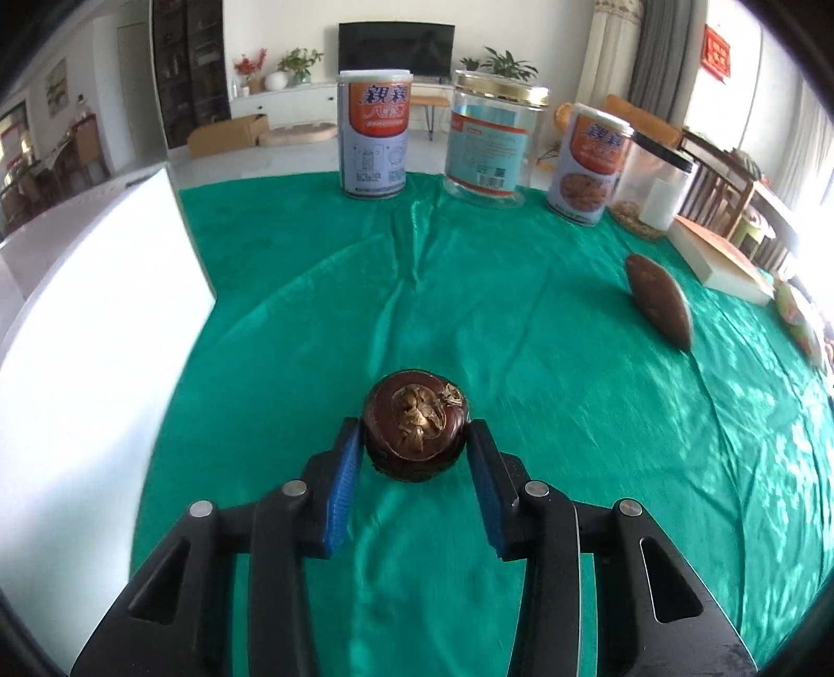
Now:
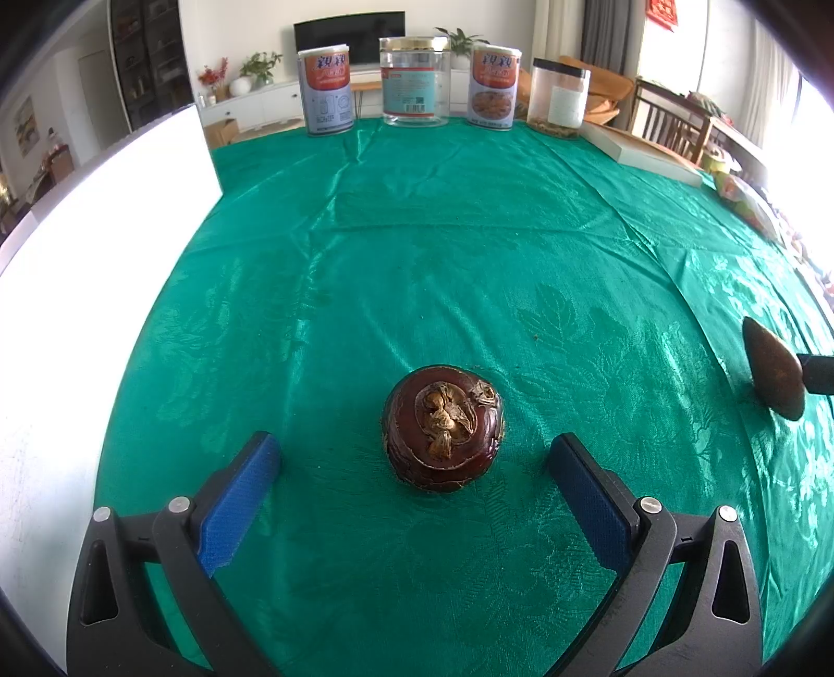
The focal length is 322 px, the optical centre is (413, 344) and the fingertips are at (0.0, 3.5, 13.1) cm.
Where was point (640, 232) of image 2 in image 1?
[728, 435]
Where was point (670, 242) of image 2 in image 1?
[749, 442]
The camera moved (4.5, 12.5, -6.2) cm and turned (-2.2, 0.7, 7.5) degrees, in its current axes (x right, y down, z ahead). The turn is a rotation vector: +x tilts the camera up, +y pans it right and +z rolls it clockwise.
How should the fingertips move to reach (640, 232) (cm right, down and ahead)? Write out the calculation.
Same point in image 1: (728, 435)
Lens distortion: too large to triangulate
Depth ≈ 20.7 cm
Right of the camera ≈ 18.9 cm
Down from the camera ≈ -9.4 cm
From the fingertips = (right, down, depth) - fingertips = (18.9, -9.4, 20.7) - (0.0, 3.5, 13.1) = (18.9, -12.9, 7.6) cm
If I closed now, would that point be between the fingertips? no
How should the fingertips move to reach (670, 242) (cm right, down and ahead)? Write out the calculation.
Same point in image 1: (749, 442)
Lens distortion: too large to triangulate
Depth ≈ 20.3 cm
Right of the camera ≈ 22.4 cm
Down from the camera ≈ -8.9 cm
From the fingertips = (right, down, depth) - fingertips = (22.4, -8.9, 20.3) - (0.0, 3.5, 13.1) = (22.4, -12.4, 7.2) cm
If I closed now, would that point be between the fingertips? no
